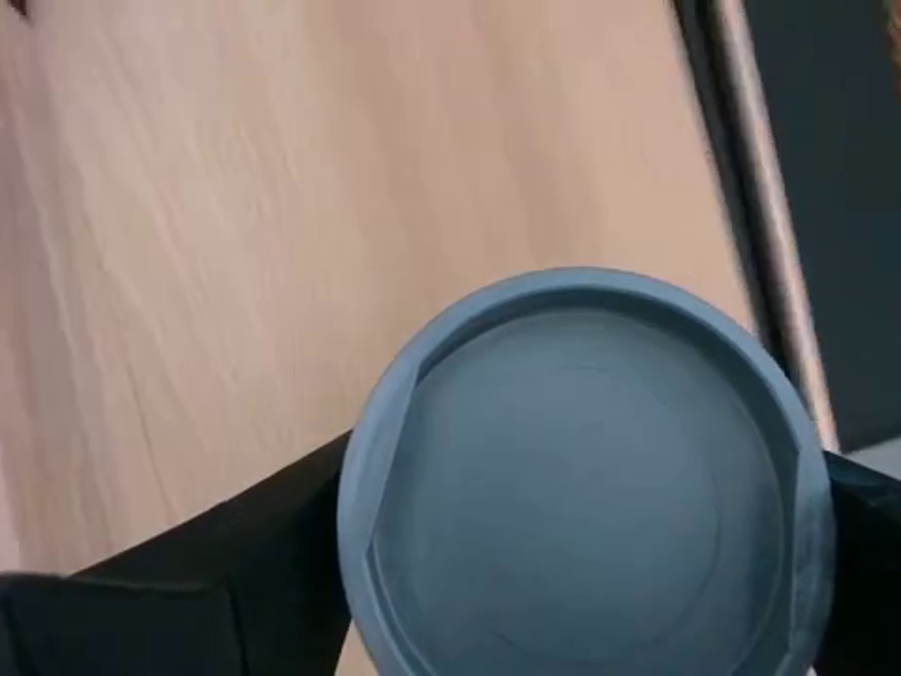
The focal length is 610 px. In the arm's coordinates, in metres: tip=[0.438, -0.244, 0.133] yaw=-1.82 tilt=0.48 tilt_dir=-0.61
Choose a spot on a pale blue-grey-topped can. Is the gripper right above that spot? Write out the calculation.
Pale blue-grey-topped can: pixel (580, 472)
Spot straight below the gripper: (569, 444)
Offset right in the image ≈ -0.005 m
Offset up in the image ≈ -0.002 m
Image right, in the arm's axes = (cos(yaw), sin(yaw)) = (cos(-1.82), sin(-1.82)) = (-0.247, -0.969)
Image up, in the arm's axes = (-sin(yaw), cos(yaw)) = (0.969, -0.247)
Move = offset right × image right + offset up × image up = -0.005 × (-0.247, -0.969) + (-0.002) × (0.969, -0.247) = (-0.001, 0.005) m
Target = tip + move = (0.438, -0.244) + (-0.001, 0.005) = (0.437, -0.239) m
Distance to move = √((-0.001)² + 0.005²) = 0.005 m
Lined up (within 0.02 m)? 0.005 < 0.02, so yes
